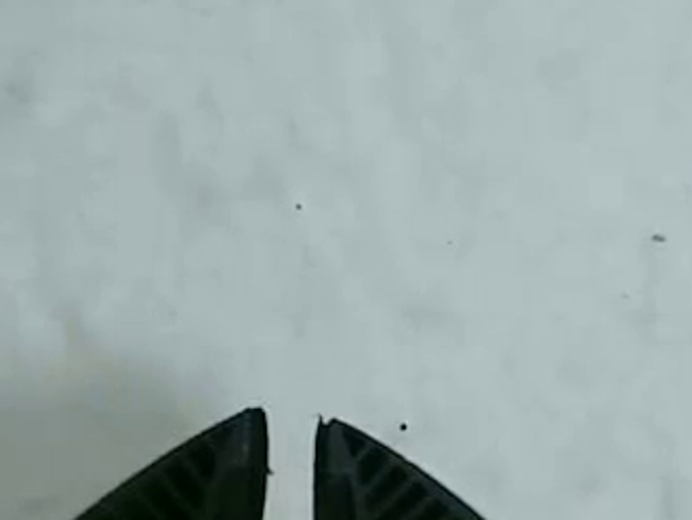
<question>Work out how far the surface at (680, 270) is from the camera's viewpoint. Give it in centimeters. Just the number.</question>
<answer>16.2</answer>
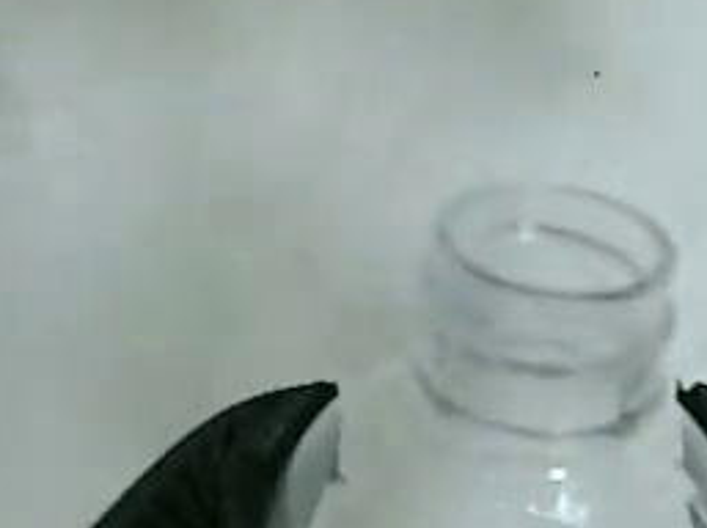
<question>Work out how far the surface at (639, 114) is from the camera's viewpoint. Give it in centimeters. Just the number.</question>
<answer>14.7</answer>
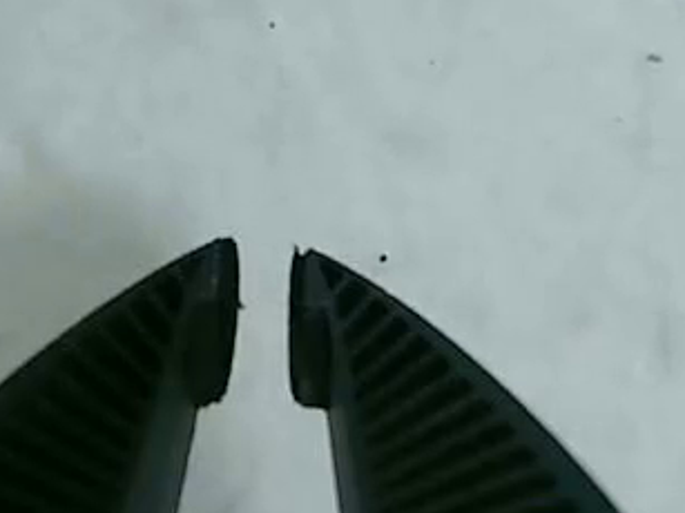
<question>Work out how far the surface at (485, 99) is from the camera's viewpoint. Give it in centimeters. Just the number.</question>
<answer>15.8</answer>
